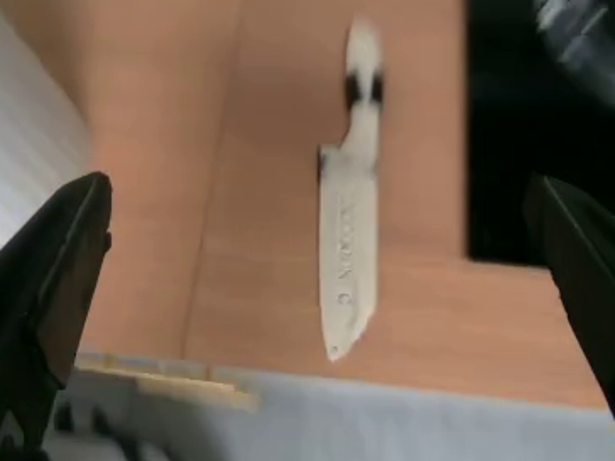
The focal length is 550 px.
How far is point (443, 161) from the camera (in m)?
0.455
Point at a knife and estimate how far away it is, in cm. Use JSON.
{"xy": [348, 159], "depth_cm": 43.9}
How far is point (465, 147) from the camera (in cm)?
46.0
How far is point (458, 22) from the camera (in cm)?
50.7
